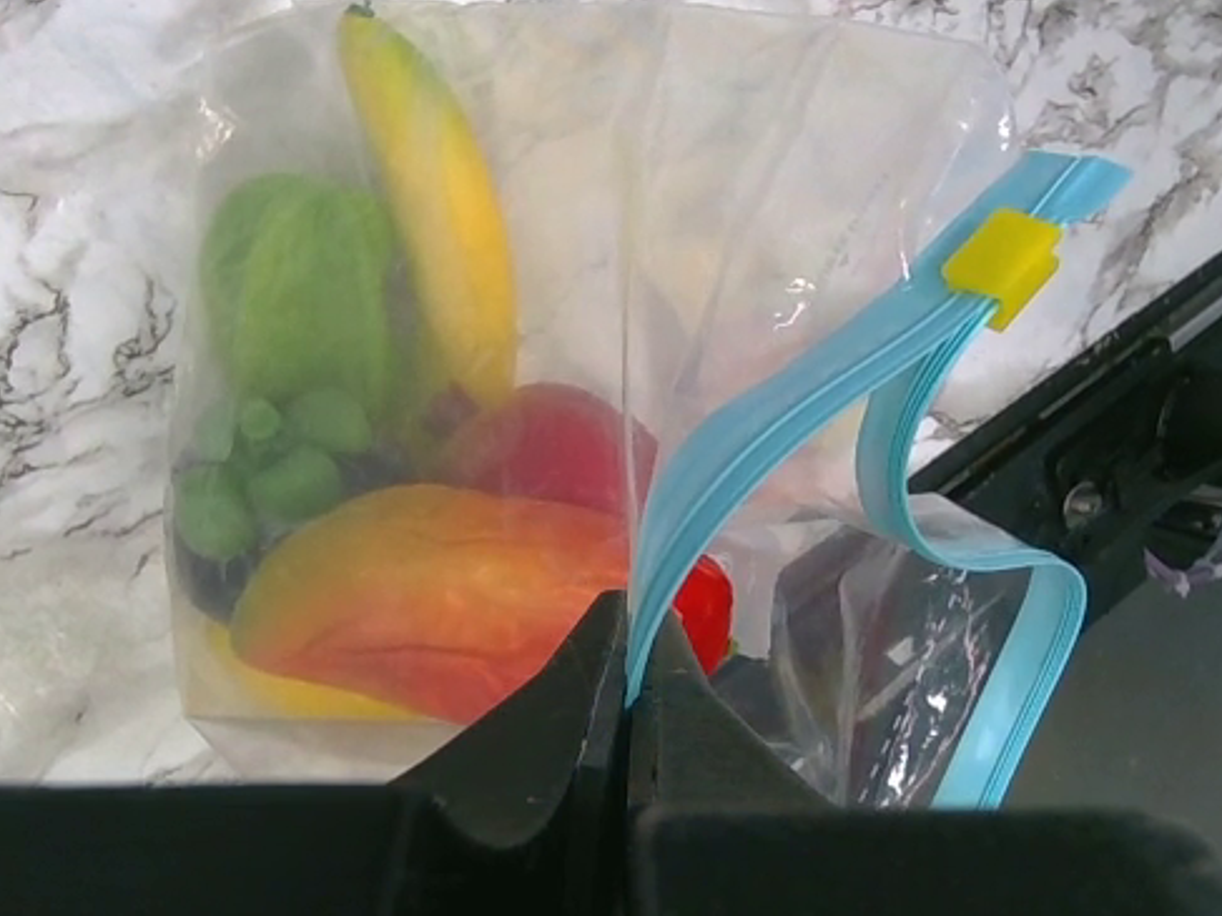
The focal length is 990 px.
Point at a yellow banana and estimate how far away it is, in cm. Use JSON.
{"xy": [420, 131], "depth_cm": 30.1}
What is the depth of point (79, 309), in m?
0.284
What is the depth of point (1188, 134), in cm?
50.8
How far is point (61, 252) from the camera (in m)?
0.279
